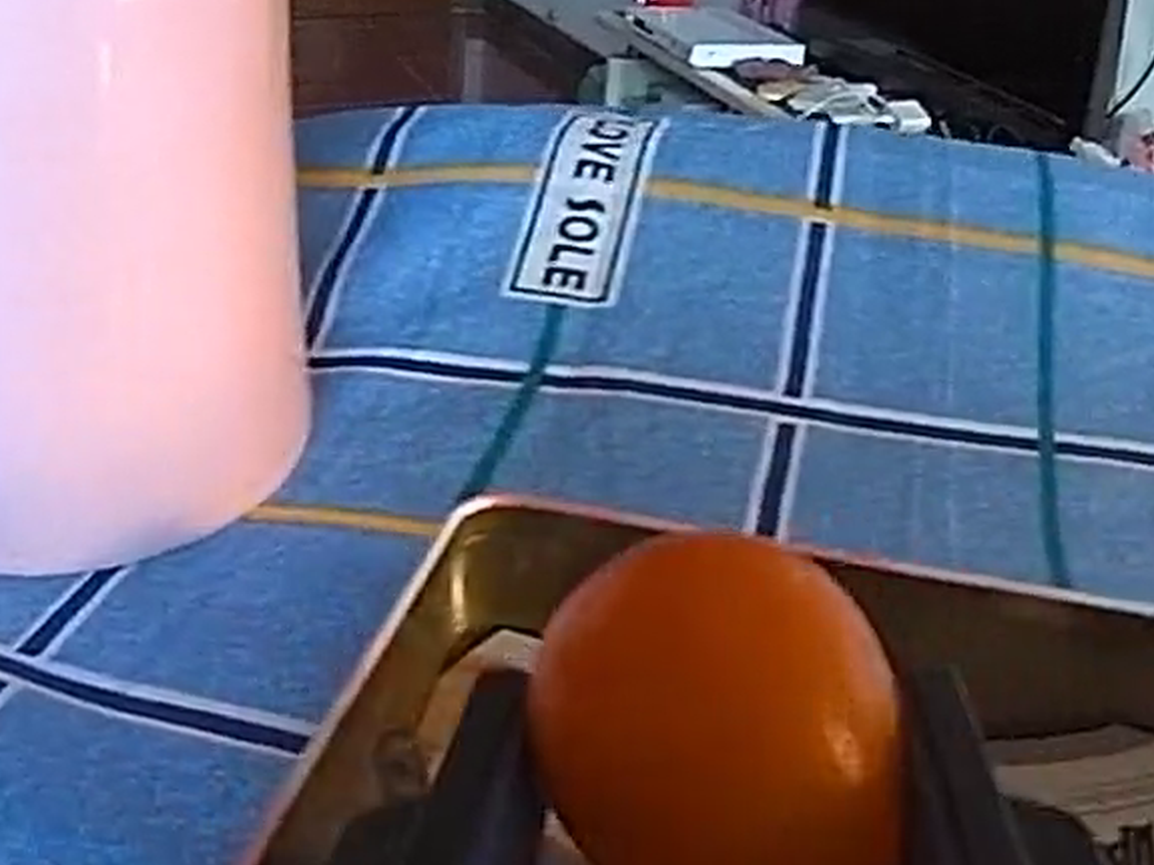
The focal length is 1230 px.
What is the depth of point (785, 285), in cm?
39.3
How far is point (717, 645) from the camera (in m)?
0.10
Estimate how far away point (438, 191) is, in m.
0.41
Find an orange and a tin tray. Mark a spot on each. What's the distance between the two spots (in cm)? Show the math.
Orange: pixel (709, 693), depth ≈ 10.1 cm
Tin tray: pixel (1044, 657), depth ≈ 23.6 cm
Offset in the image plane ≈ 7.2 cm
Depth offset = 23.6 - 10.1 = 13.5 cm
Straight-line distance = sqrt(offset in the image plane^2 + depth offset^2) = sqrt(7.2^2 + 13.5^2) = 15.3 cm
